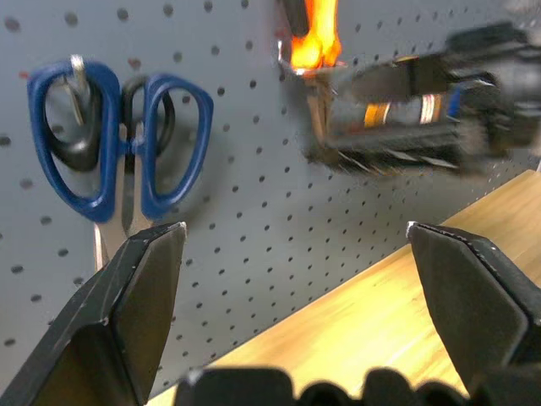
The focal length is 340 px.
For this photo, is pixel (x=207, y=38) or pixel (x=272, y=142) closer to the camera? pixel (x=207, y=38)
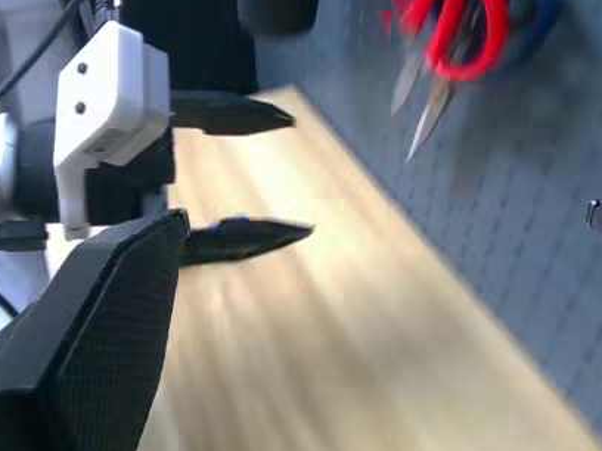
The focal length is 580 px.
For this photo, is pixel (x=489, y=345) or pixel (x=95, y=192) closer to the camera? pixel (x=95, y=192)
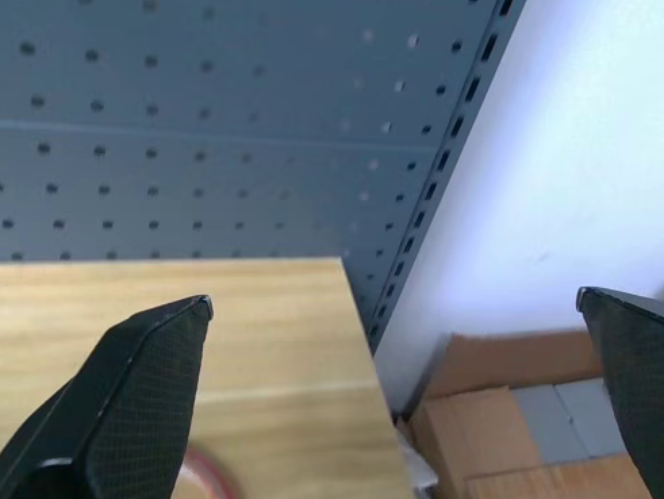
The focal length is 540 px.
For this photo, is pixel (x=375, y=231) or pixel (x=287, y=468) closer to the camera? pixel (x=287, y=468)
